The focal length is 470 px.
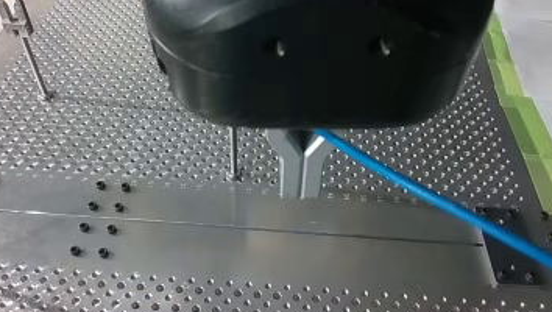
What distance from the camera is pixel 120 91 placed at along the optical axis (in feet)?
2.250

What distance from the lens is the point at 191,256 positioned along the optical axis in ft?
1.674

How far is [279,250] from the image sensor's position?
20.53 inches

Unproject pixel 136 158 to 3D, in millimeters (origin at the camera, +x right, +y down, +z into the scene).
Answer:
(-178, 3, 600)

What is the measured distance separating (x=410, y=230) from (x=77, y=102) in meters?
0.478

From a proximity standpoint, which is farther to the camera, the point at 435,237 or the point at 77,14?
the point at 77,14

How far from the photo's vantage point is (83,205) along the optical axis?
1.797 feet

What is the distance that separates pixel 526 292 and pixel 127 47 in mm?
643

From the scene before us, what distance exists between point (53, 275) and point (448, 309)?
0.405 metres

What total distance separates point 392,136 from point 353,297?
249mm

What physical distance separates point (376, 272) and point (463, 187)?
17.3 centimetres

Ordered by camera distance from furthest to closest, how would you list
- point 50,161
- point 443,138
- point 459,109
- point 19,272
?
point 459,109 → point 443,138 → point 50,161 → point 19,272

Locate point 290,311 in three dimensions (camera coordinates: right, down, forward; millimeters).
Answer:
(15, 155, 475)

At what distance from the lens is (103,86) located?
689mm

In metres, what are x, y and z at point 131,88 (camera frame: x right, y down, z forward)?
(-0.211, -0.100, 0.690)

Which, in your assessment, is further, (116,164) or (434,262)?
(116,164)

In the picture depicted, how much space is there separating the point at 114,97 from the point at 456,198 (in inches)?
18.83

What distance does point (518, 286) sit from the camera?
507 millimetres

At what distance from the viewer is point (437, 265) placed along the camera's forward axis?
1.703 feet

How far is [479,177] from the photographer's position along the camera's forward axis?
23.98 inches

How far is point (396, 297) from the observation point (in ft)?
1.613

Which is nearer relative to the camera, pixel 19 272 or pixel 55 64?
pixel 19 272

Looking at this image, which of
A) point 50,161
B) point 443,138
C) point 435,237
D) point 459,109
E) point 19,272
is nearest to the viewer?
point 19,272
